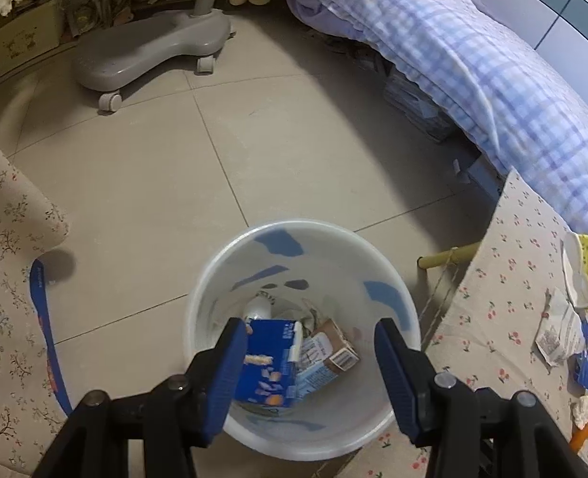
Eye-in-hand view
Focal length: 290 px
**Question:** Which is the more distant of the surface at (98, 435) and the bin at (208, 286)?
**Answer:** The bin at (208, 286).

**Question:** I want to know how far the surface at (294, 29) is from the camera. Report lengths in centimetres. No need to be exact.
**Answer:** 105 centimetres.

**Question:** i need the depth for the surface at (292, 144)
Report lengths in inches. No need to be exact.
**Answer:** 28 inches.

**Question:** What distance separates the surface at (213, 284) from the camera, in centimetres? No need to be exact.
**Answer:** 21 centimetres.

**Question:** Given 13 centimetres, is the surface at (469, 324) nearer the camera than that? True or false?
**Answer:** False.

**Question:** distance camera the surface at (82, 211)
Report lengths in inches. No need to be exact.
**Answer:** 20 inches.

